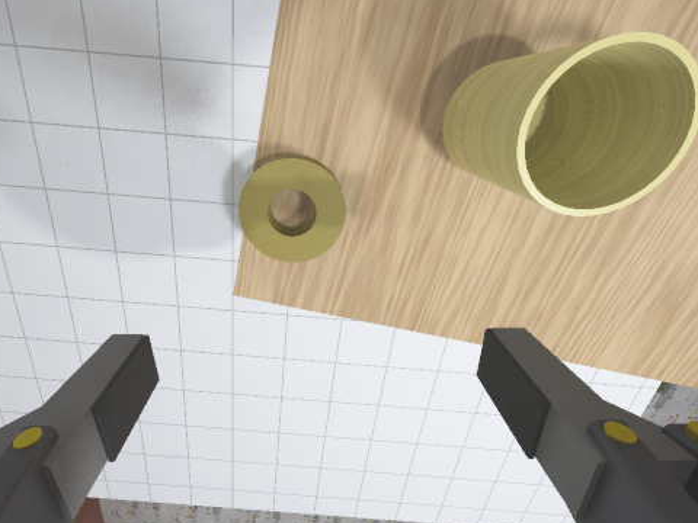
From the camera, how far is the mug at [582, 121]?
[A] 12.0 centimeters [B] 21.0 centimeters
[B] 21.0 centimeters
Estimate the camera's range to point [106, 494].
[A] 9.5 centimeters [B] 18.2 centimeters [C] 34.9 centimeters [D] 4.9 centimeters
[C] 34.9 centimeters
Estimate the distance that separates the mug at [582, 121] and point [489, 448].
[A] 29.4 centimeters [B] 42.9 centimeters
[A] 29.4 centimeters
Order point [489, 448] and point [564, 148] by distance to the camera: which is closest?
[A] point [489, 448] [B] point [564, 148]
[B] point [564, 148]
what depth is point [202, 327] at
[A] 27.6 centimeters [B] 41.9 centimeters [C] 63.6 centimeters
[A] 27.6 centimeters
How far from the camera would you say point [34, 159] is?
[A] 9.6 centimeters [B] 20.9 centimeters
[B] 20.9 centimeters
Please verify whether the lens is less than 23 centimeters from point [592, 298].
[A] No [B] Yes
[A] No
